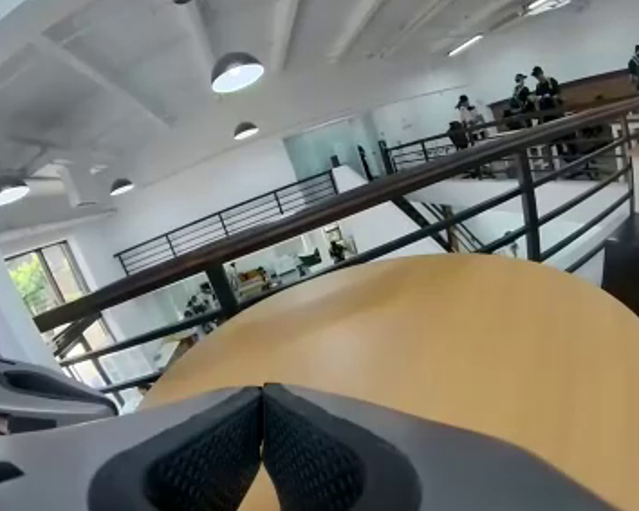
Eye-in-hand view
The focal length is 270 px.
**Question:** Find the distance between point 112,244 and the camera.
**Answer:** 17.3 ft

**Question:** How far away from the viewer does point 152,201 sit?
**Answer:** 17.6 ft

**Question:** Camera distance of point 157,51?
**Answer:** 9.8 ft

**Question:** Determine the distance from point 143,206 to point 112,244.
**Answer:** 4.0 ft

**Question:** How far is point 143,206 from where the picture was taken?
**Answer:** 17.5 ft

**Question:** What is the distance between the camera and point 85,277?
**Answer:** 15.6 ft

**Question:** Could you check if point 89,246 is closer to the camera than 30 ft? Answer yes or no.
**Answer:** Yes

